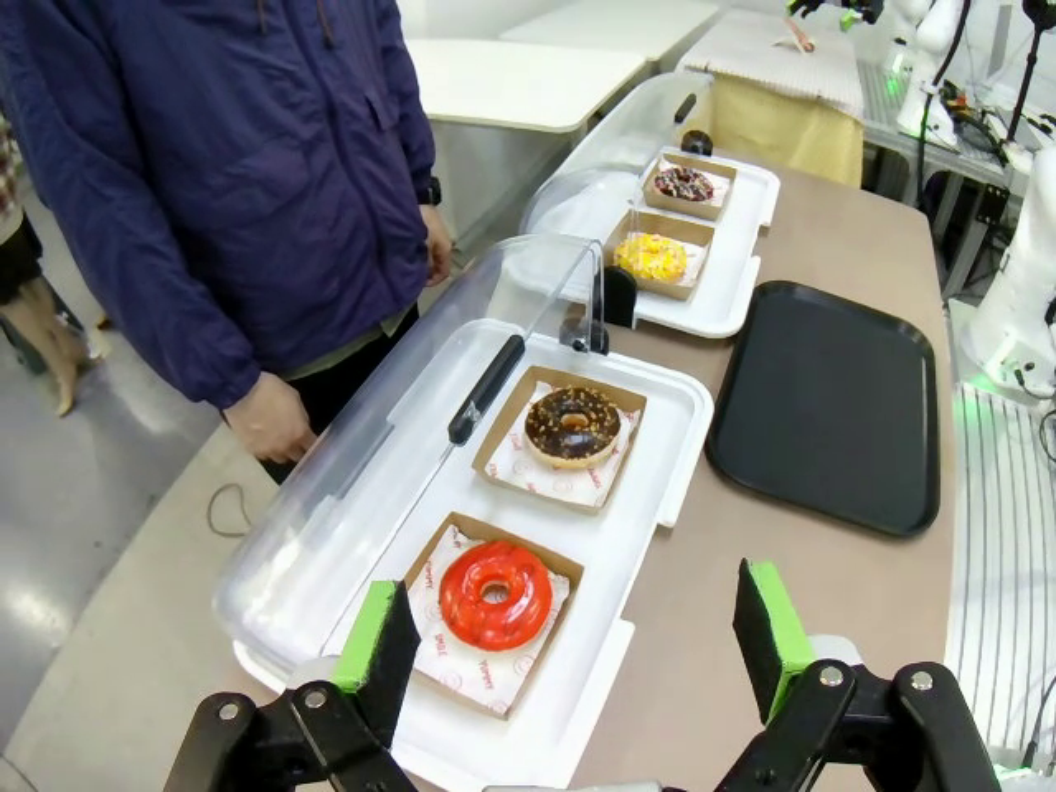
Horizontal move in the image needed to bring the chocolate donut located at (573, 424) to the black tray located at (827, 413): right.
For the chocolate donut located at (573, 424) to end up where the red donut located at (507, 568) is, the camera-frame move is 61 millimetres left, 113 millimetres down and 111 millimetres back.
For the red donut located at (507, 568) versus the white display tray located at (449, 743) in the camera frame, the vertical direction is up.
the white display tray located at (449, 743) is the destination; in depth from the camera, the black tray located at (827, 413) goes closer
